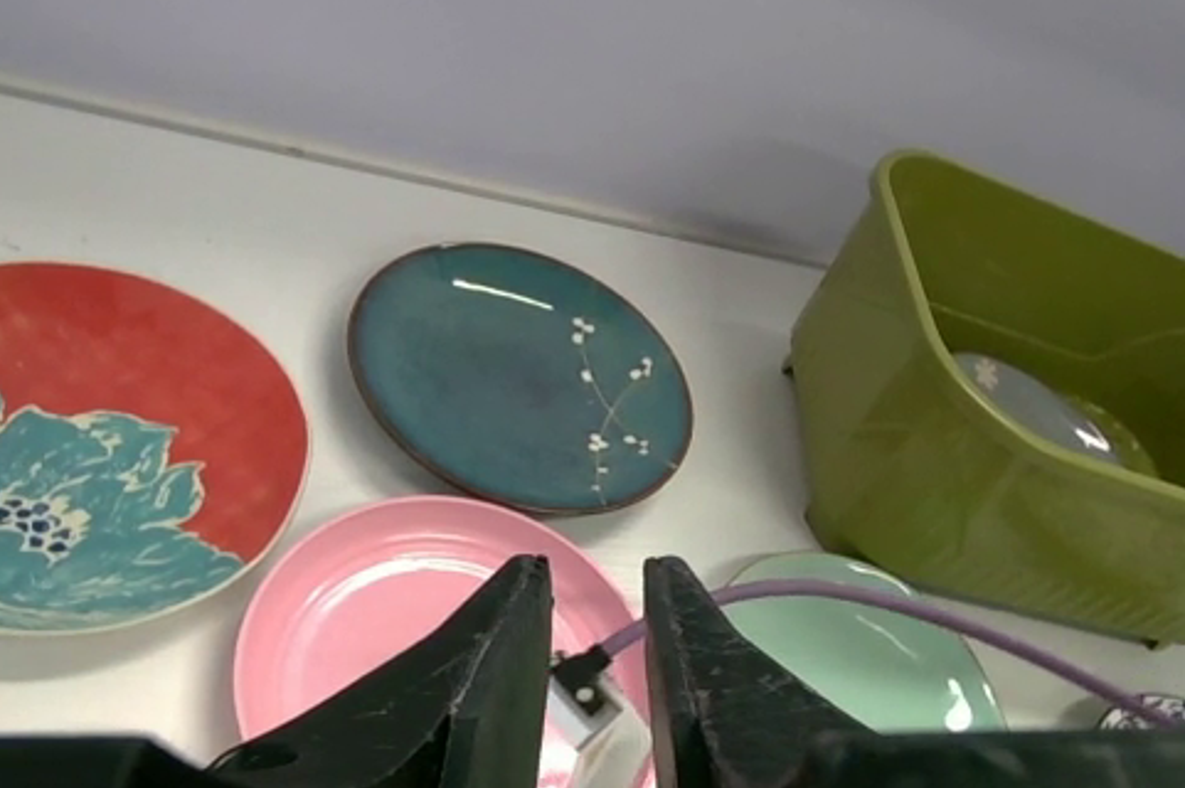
Test: the teal plate at pixel (x=518, y=377) width greater than 0.1m? (yes/no)
Answer: yes
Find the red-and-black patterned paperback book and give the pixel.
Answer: No red-and-black patterned paperback book in view, so I can't say.
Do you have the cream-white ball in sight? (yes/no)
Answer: no
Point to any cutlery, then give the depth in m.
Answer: I can't tell, because I don't see any cutlery.
Where in the image can you see a red plate?
Answer: (x=35, y=442)
Point to the bin.
Answer: (x=994, y=481)
